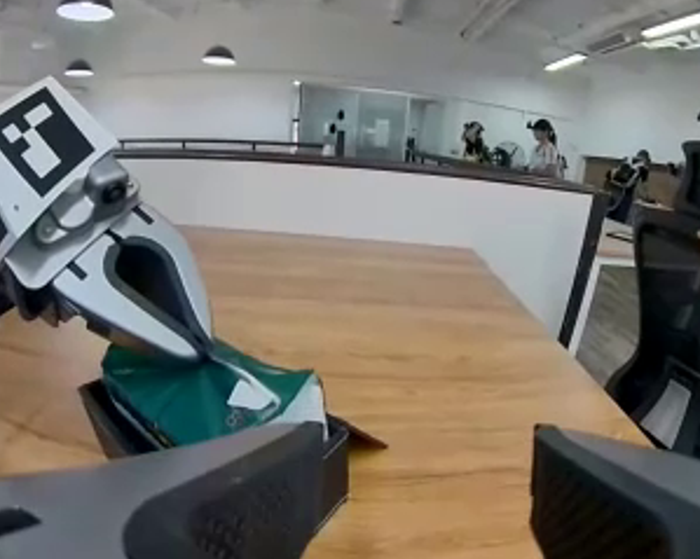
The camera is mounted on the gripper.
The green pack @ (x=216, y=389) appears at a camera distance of 0.221 meters.
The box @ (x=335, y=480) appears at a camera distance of 0.277 meters.
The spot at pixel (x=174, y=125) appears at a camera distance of 5.901 meters.
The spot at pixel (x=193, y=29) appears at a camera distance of 5.255 meters.
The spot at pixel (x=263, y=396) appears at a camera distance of 0.211 meters.
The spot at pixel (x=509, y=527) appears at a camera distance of 0.266 meters.
